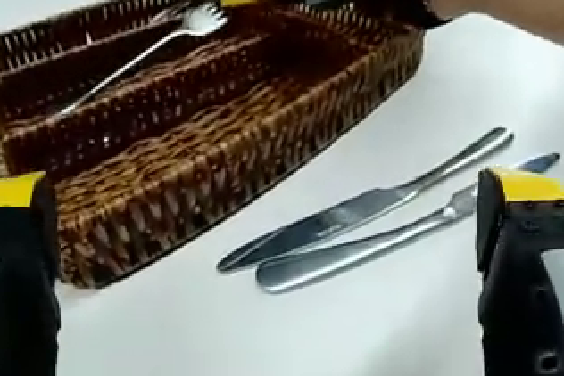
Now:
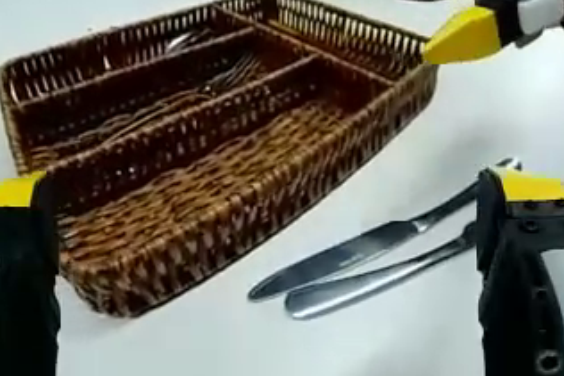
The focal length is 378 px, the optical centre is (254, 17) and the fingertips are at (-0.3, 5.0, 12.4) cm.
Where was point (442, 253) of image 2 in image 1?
[428, 224]
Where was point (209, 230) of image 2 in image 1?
[173, 193]
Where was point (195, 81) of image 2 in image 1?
[174, 52]
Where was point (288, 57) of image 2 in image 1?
[268, 26]
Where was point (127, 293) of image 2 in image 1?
[89, 260]
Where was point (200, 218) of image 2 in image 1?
[163, 178]
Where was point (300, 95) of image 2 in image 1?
[280, 63]
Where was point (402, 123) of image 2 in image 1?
[387, 91]
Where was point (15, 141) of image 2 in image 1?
out of view
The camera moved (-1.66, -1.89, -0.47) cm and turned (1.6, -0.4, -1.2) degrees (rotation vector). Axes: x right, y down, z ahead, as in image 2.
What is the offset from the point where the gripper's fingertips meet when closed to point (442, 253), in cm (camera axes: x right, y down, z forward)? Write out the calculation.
In image 1: (428, 224)
Lens distortion: too large to triangulate
Depth ≈ 17.4 cm
Right of the camera ≈ 11.4 cm
Down from the camera ≈ 14.2 cm
From the fingertips = (right, down, depth) − fingertips = (11.4, 14.2, 17.4) − (-0.3, 5.0, 12.4) = (11.7, 9.2, 5.0) cm
Would closing now pinch that exact spot? no
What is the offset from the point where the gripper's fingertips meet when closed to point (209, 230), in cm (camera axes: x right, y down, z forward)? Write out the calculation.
In image 1: (173, 193)
Lens distortion: too large to triangulate
Depth ≈ 16.2 cm
Right of the camera ≈ -2.2 cm
Down from the camera ≈ 10.4 cm
From the fingertips = (right, down, depth) − fingertips = (-2.2, 10.4, 16.2) − (-0.3, 5.0, 12.4) = (-1.9, 5.4, 3.8) cm
Would closing now pinch that exact spot? no
